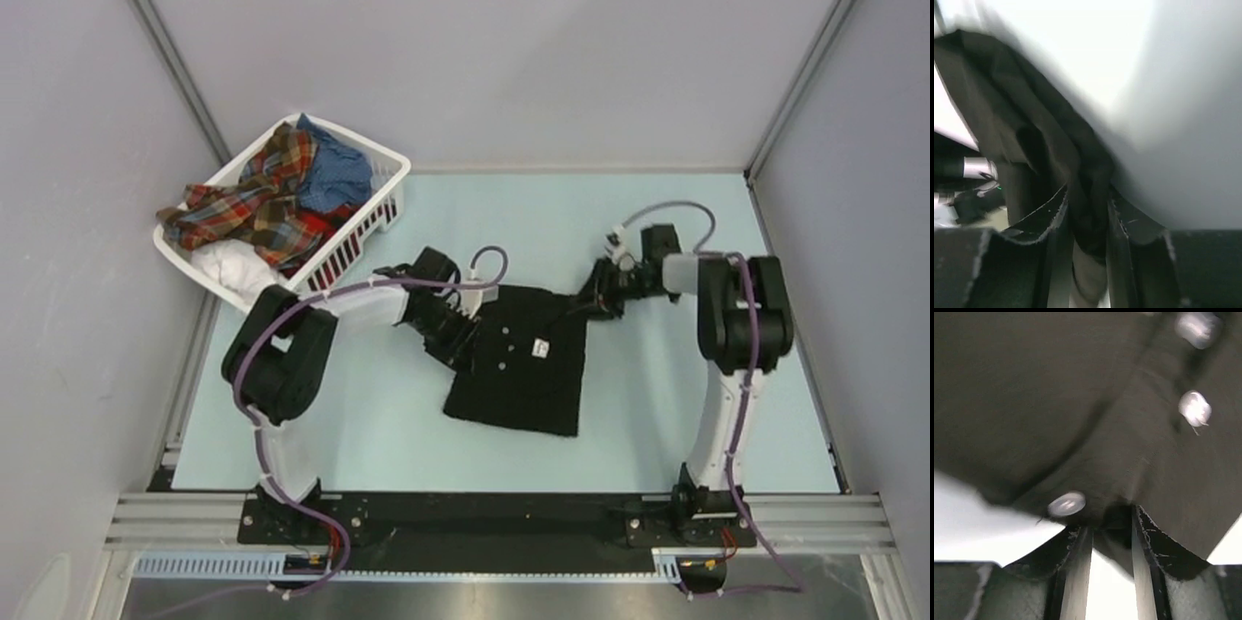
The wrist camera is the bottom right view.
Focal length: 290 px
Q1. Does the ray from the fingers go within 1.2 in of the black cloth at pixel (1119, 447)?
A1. yes

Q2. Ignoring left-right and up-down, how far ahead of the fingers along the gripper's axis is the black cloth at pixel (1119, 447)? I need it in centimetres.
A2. 3.2 cm

